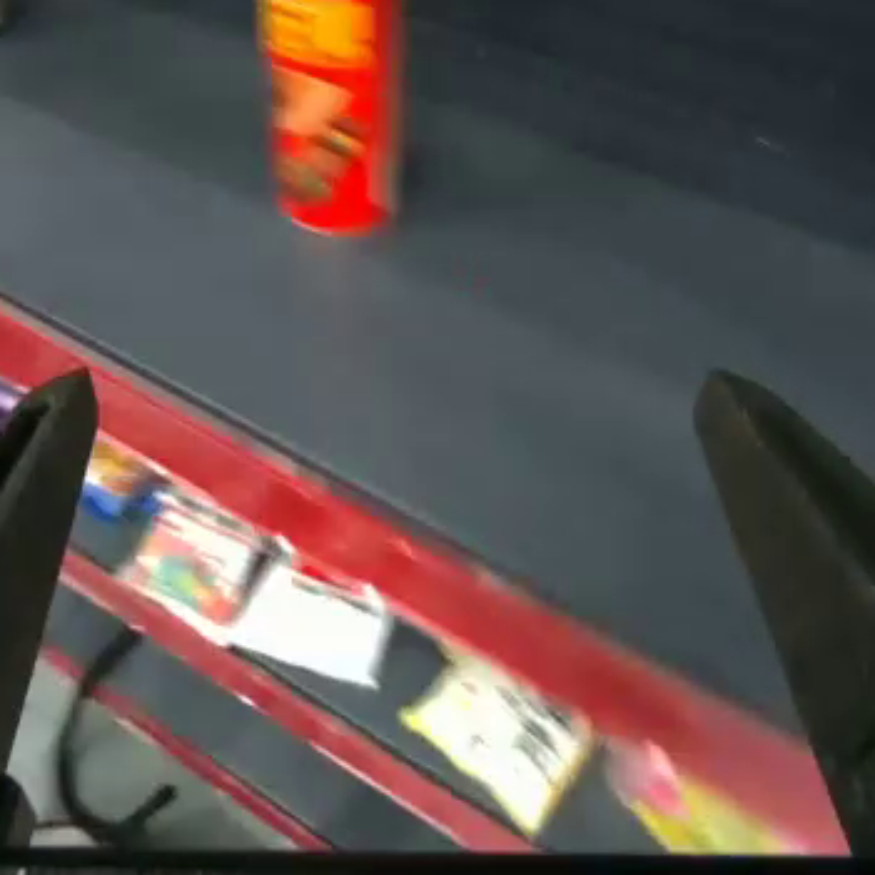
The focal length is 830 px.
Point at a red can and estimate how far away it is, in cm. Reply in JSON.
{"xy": [327, 16], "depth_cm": 36.6}
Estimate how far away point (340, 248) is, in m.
0.471
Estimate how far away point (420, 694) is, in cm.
73.9
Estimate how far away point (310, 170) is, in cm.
44.0
